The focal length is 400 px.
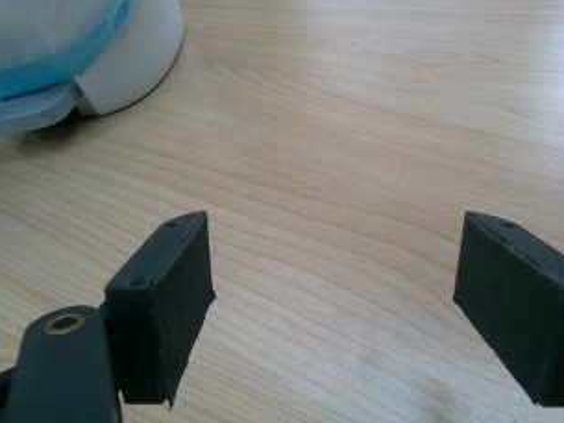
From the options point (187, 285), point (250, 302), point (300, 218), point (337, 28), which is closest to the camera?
point (187, 285)

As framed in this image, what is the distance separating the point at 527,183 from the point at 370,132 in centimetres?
8.5

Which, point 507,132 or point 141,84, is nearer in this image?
point 507,132

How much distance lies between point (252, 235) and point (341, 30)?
210 mm

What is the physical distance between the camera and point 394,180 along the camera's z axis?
19.9 centimetres

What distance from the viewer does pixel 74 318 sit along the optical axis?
0.068m

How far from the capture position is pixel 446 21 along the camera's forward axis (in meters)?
0.297

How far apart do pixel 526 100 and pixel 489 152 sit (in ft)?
0.164

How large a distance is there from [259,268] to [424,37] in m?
0.217

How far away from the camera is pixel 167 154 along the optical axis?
0.251 m

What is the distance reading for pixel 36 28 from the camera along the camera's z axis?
237mm

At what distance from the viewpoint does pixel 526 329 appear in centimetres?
7.5

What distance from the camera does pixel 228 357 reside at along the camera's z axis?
154 mm

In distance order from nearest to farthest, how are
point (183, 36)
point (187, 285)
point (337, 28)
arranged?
point (187, 285) → point (337, 28) → point (183, 36)

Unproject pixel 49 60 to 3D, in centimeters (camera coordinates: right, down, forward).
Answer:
(-14.4, -9.4, 25.4)

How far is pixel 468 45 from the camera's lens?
0.268m

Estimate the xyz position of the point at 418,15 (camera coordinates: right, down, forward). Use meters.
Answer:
(0.107, -0.153, 0.310)

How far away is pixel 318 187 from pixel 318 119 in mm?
59

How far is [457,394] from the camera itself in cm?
13.0

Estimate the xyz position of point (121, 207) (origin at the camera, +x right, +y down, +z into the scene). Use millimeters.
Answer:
(-89, -2, 226)

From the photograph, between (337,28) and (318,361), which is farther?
(337,28)

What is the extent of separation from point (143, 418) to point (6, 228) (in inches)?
6.01

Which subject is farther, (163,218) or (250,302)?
(163,218)
